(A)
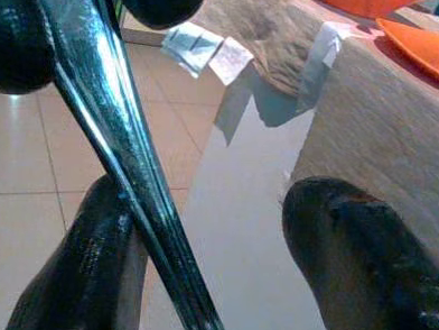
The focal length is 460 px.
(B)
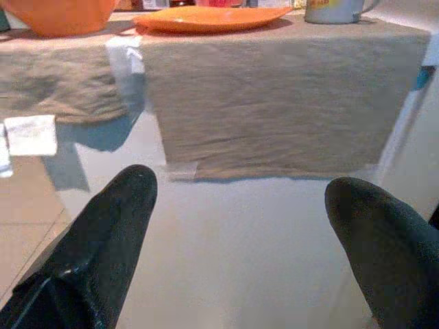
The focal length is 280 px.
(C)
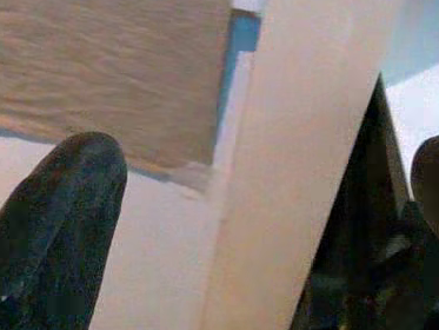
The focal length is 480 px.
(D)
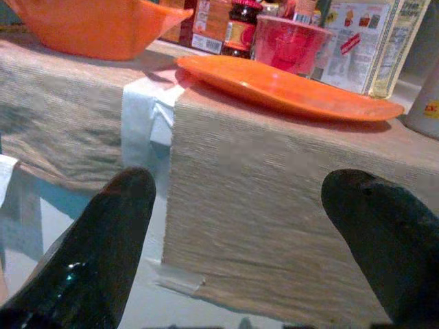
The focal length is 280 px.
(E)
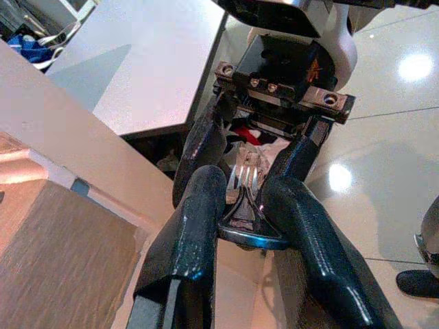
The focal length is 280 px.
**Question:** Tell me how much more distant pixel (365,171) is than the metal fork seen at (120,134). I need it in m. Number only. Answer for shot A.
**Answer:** 0.362

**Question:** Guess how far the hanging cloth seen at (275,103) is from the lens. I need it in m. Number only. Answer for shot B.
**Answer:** 0.343

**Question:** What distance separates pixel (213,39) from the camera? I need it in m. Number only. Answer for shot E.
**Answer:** 0.491

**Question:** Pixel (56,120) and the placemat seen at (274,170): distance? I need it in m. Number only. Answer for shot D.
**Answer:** 0.165

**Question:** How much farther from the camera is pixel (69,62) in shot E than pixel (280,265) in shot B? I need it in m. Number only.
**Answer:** 0.255

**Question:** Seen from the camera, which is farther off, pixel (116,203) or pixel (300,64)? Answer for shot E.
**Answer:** pixel (116,203)

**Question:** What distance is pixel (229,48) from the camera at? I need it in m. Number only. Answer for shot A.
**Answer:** 0.628

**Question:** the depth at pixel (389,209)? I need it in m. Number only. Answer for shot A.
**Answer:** 0.079

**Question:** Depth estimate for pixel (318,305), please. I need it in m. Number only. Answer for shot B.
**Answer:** 0.652

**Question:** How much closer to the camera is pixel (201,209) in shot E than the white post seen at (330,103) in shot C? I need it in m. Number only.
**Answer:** 0.283

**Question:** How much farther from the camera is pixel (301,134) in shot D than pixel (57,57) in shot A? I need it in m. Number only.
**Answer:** 0.109

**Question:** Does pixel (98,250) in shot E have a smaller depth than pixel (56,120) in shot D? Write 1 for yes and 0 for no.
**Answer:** 0

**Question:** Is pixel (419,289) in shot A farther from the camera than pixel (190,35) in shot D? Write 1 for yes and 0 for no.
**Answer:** 0

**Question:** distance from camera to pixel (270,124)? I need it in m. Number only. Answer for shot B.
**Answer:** 0.364

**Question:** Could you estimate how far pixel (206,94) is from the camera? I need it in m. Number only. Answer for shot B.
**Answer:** 0.338

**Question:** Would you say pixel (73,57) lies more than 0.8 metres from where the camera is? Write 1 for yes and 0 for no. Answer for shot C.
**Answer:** 0

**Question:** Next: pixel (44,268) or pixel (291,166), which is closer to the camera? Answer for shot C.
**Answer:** pixel (44,268)

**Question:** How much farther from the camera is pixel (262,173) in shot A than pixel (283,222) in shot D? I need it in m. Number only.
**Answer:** 0.391

